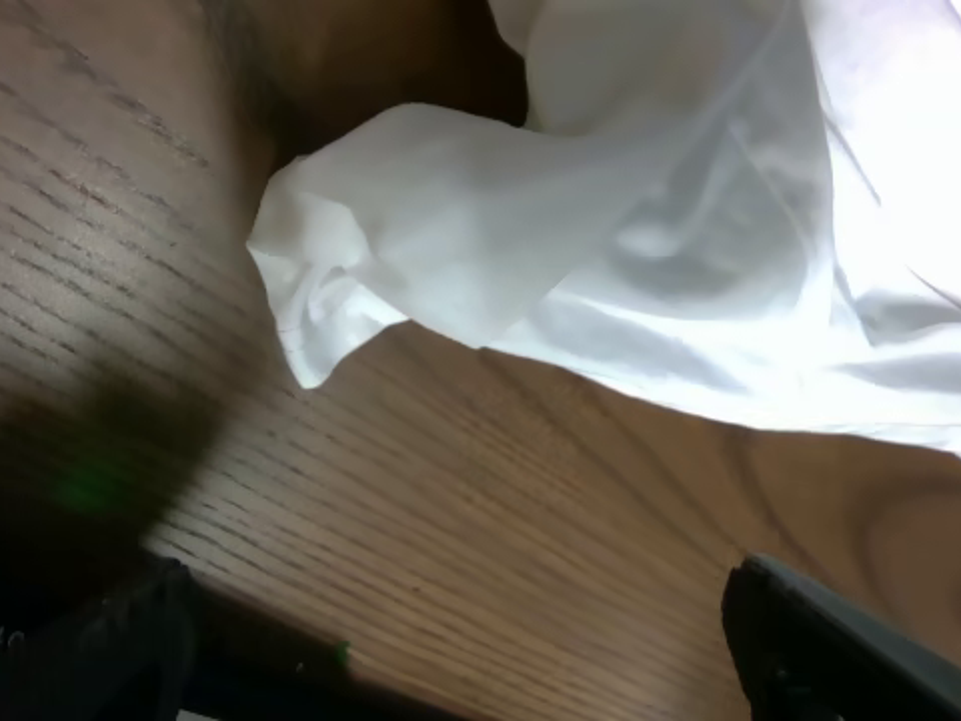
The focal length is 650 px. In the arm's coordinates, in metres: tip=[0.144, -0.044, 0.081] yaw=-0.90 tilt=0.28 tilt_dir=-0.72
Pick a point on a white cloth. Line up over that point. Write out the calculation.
White cloth: at (771, 231)
Spot straight below the gripper: (367, 351)
Gap right in the image: about 0.087 m
Gap up in the image: about 0.038 m
Image right, in the arm's axes = (cos(yaw), sin(yaw)) = (cos(-0.90), sin(-0.90)) = (0.622, -0.783)
Image up, in the arm's axes = (-sin(yaw), cos(yaw)) = (0.783, 0.622)
Move = gap right * image right + gap up * image up = 0.087 * (0.622, -0.783) + 0.038 * (0.783, 0.622) = (0.084, -0.044) m
New position = tip + move = (0.144, -0.044) + (0.084, -0.044) = (0.228, -0.088) m
Distance to move = sqrt(0.084^2 + (-0.044)^2) = 0.095 m
Already lined up (within 0.02 m)? 0.095 >= 0.02, so no
